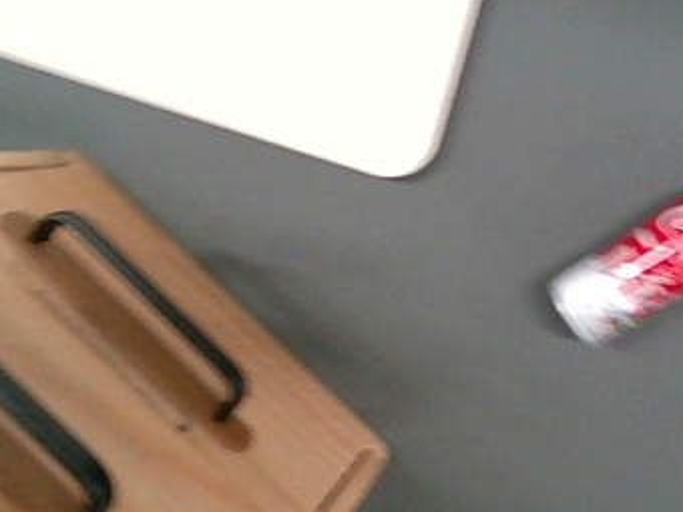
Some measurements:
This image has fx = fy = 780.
- How far does the camera sit from point (21, 115)? Report lengths in mm.
- Approximately 657 millimeters.
- Which of point (334, 388) and point (589, 129) is at the front, depth-wise?
- Pretty sure it's point (589, 129).
- Depth reading at point (199, 35)? Report lengths in mm.
- 595 millimeters.
